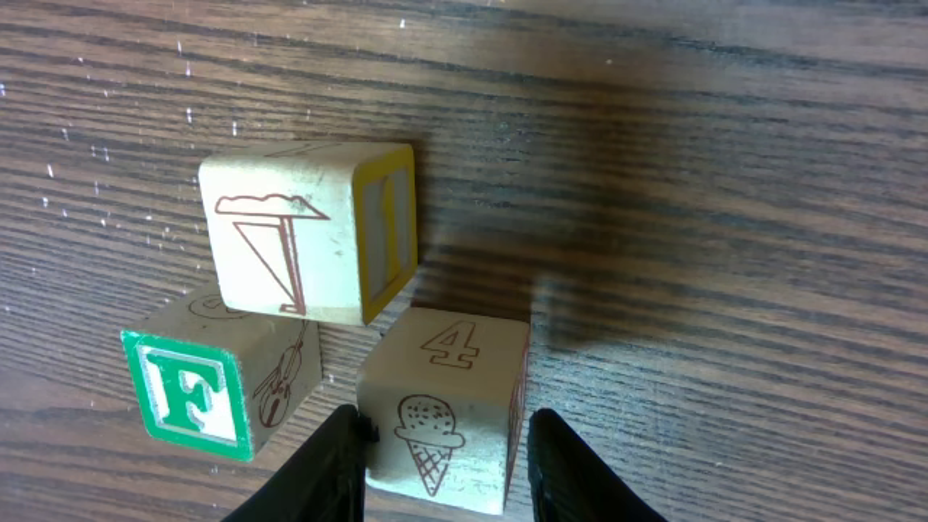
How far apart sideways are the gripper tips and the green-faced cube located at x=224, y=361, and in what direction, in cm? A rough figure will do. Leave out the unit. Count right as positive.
-5
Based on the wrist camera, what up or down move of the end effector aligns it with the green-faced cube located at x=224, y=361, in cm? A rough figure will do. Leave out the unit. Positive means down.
-1
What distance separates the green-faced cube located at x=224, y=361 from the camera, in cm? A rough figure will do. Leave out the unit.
10
